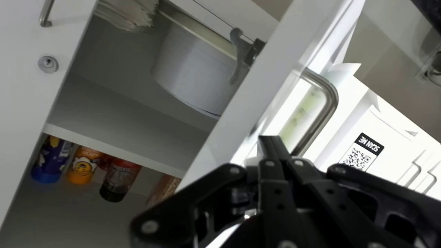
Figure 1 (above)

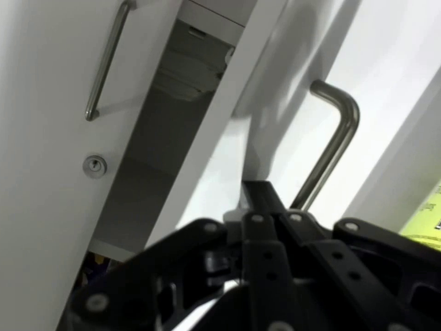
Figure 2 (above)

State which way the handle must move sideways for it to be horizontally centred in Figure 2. Left
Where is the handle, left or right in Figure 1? Left
